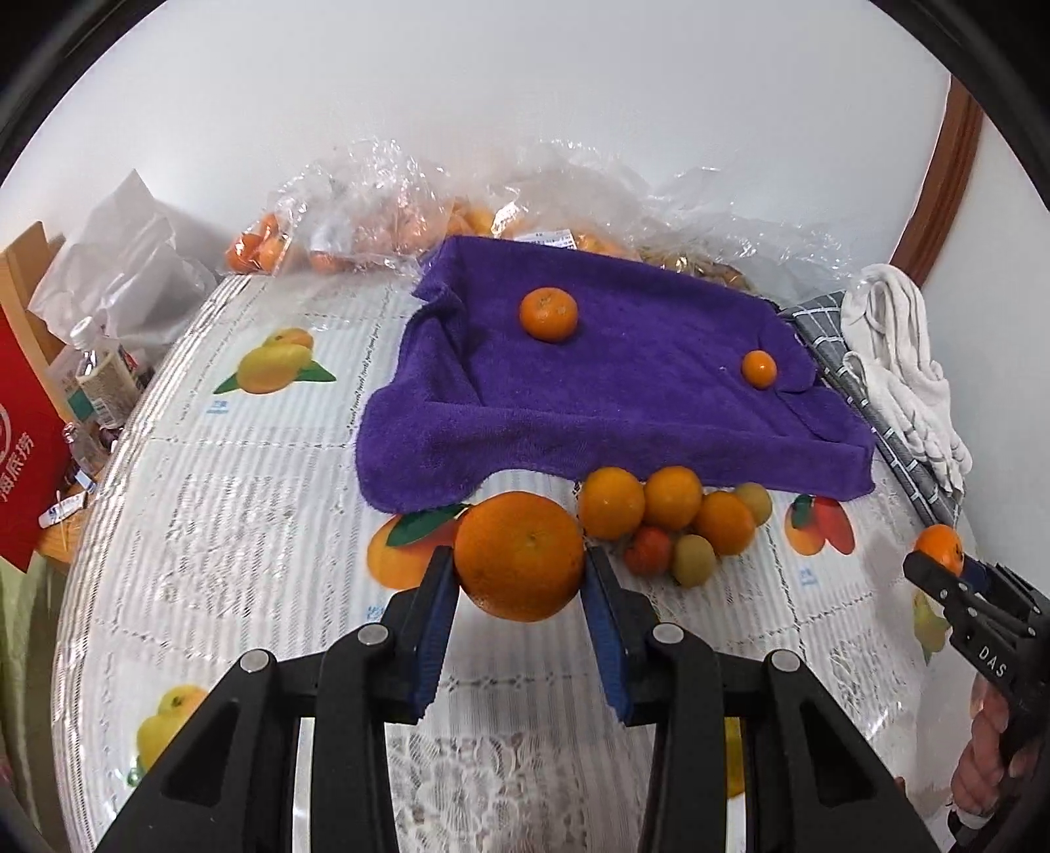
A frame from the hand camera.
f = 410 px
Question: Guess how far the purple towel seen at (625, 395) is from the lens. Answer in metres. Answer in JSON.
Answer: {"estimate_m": 0.258}

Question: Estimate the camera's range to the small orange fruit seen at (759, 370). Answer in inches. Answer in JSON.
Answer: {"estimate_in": 11.2}

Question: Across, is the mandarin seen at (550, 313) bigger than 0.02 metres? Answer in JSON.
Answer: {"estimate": true}

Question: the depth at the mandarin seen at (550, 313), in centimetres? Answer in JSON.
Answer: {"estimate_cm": 25.9}

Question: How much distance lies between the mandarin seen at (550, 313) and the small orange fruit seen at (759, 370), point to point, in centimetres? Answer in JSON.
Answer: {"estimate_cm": 17.9}

